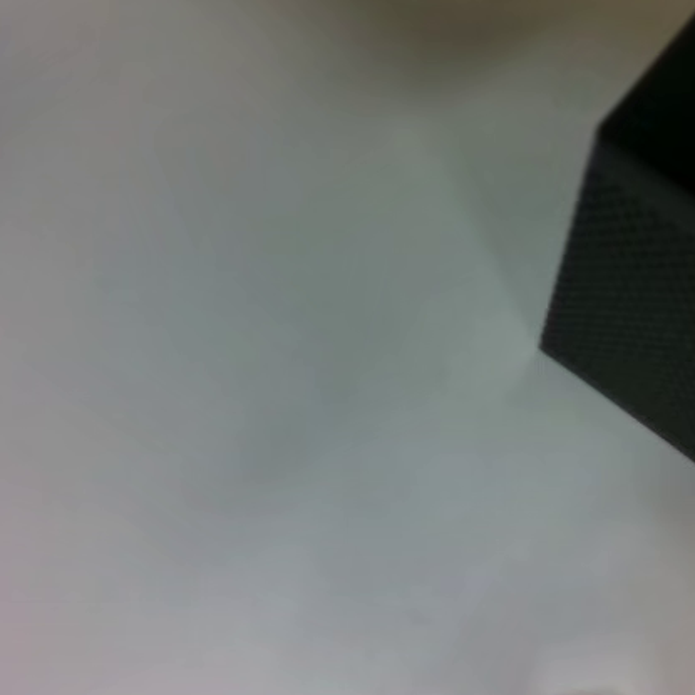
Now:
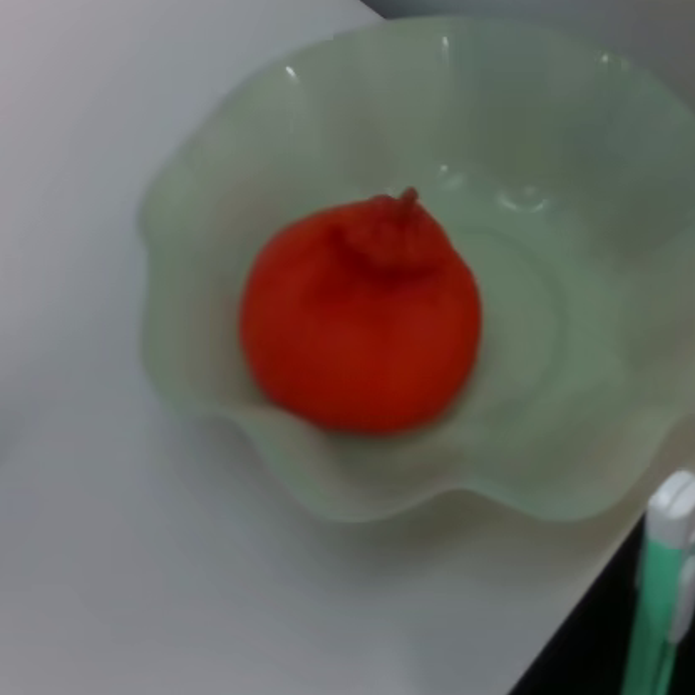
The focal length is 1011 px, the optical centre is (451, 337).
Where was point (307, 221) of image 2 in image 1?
out of view
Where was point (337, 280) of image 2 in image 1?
out of view
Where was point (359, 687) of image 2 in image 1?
[408, 218]
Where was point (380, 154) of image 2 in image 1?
out of view
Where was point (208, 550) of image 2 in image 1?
[209, 58]
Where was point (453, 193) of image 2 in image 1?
out of view
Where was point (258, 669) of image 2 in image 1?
[282, 196]
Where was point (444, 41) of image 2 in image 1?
out of view
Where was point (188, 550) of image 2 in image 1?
[184, 58]
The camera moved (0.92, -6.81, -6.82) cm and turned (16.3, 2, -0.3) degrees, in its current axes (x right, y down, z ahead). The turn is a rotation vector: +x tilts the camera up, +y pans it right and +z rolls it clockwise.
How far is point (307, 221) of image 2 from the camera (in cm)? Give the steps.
Same point in image 1: out of view, so can't triangulate
Depth ≈ 33.9 cm
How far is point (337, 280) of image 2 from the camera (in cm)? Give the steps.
Same point in image 1: out of view, so can't triangulate
Depth ≈ 33.4 cm
